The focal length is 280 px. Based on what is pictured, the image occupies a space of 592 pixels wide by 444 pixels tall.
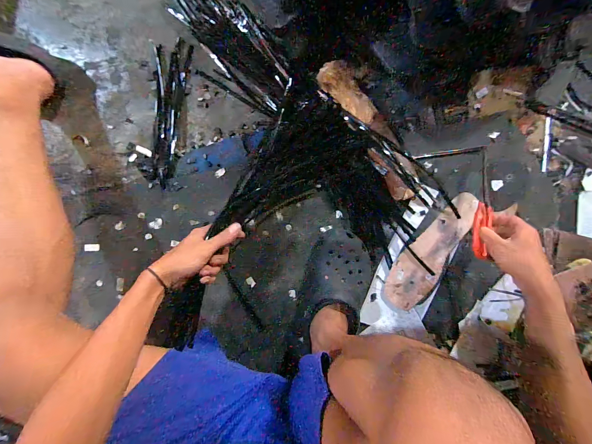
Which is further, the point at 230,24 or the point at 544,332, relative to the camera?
the point at 230,24

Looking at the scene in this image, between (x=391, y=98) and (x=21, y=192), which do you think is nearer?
(x=21, y=192)

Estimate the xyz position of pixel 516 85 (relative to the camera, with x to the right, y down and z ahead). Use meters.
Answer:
(0.409, -0.253, 0.496)

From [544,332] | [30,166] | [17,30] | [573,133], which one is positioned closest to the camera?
[544,332]

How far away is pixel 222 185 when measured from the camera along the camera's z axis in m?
0.519

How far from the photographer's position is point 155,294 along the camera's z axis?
37.9 centimetres

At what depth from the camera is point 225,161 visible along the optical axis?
52.3 centimetres

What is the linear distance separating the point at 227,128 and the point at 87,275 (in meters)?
0.376

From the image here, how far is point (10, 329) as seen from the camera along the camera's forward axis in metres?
0.352

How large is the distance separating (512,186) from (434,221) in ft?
0.621

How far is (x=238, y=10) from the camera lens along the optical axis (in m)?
0.475

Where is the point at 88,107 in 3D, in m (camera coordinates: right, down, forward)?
(-0.362, -0.202, 0.497)

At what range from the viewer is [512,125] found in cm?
52.2

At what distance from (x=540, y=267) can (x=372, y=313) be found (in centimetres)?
28.1

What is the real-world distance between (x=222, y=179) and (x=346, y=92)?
0.267m

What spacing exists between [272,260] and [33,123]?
425 millimetres

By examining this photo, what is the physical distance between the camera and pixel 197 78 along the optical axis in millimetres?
503

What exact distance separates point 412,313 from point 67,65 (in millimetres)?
758

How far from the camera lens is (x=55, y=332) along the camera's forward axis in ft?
1.315

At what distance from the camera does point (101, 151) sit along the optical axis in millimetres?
511

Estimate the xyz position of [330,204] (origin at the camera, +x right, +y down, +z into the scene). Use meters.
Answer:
(0.067, -0.034, 0.529)

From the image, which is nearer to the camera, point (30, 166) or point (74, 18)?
point (30, 166)

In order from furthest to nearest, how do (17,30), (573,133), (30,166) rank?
1. (573,133)
2. (17,30)
3. (30,166)
